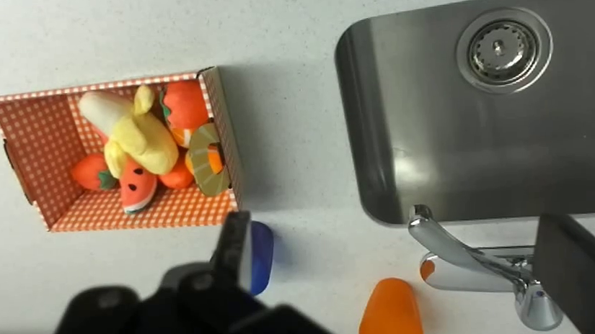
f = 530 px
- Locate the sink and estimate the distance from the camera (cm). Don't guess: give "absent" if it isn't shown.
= (575,124), 71.1 cm
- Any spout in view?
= yes
